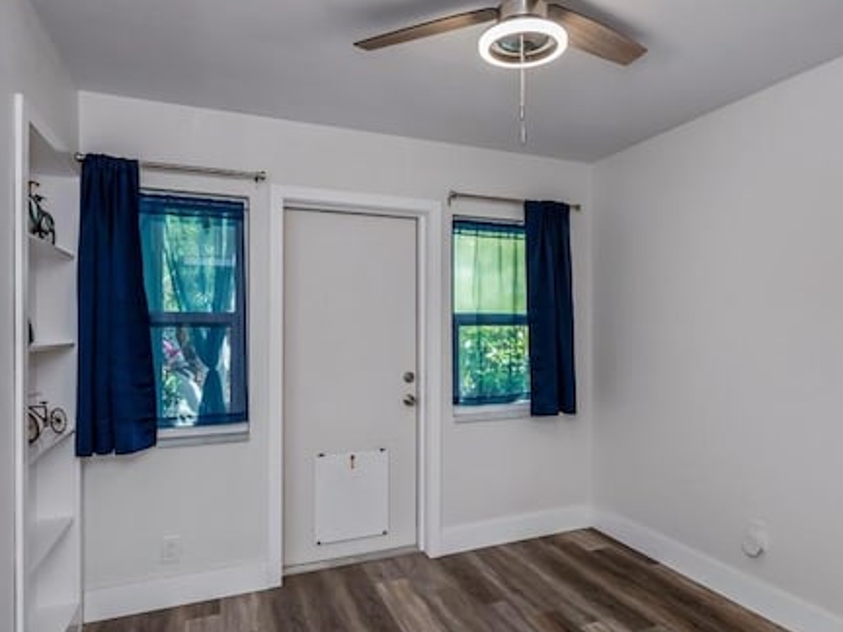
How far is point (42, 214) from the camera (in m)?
2.234
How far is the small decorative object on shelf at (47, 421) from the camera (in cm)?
224.6
